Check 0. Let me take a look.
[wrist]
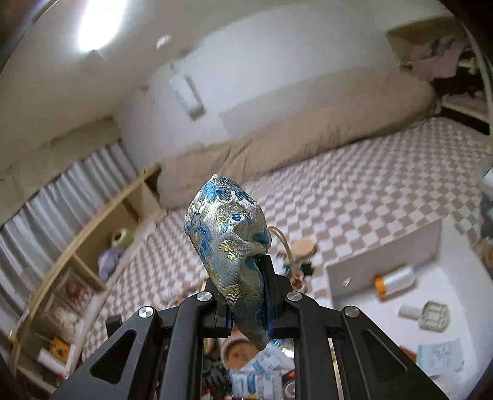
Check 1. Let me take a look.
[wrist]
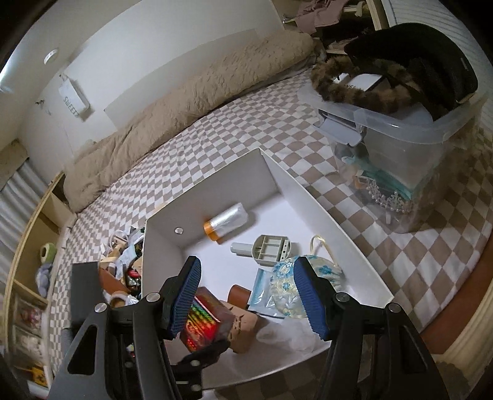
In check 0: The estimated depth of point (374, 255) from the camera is 10.0 inches.
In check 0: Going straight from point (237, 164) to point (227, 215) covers 38.1 inches.
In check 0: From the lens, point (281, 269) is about 16.0 inches away.
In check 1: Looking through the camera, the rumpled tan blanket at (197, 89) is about 32.9 inches away.
